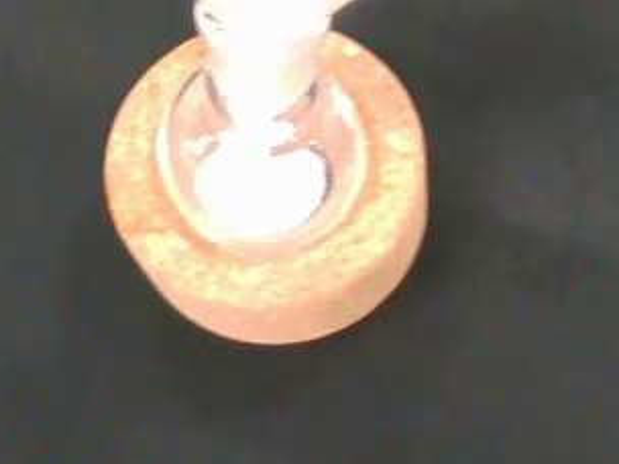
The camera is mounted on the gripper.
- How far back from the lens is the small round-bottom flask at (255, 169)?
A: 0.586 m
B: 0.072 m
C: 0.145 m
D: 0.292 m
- D
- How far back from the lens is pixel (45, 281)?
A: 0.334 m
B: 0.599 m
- A
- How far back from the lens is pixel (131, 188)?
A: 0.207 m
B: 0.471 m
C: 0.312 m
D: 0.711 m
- C
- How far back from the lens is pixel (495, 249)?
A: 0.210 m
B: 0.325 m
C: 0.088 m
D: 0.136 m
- B
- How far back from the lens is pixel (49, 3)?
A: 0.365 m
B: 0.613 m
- A
